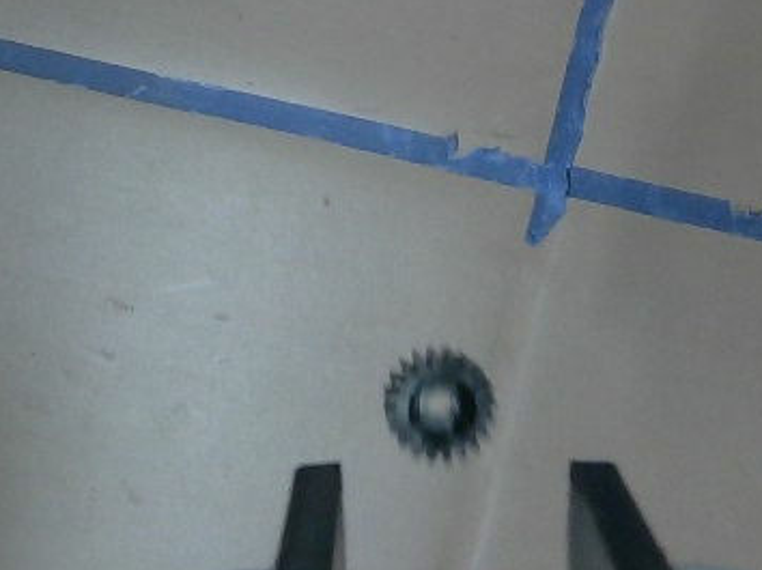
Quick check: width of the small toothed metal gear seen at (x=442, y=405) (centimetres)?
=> About 3.5 cm.
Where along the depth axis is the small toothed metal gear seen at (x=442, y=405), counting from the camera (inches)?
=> About 12.8 in.
